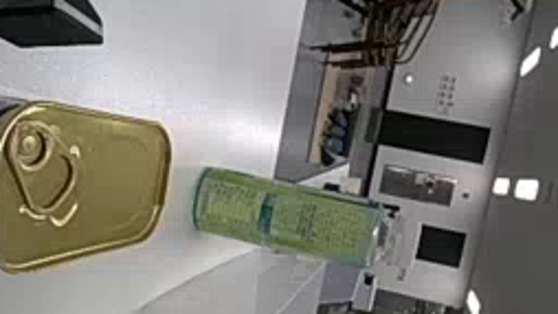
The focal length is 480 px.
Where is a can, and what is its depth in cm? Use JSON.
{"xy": [51, 170], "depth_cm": 15.6}
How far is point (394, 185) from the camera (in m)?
9.904
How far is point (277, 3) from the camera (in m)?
0.503
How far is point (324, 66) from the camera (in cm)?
444.5
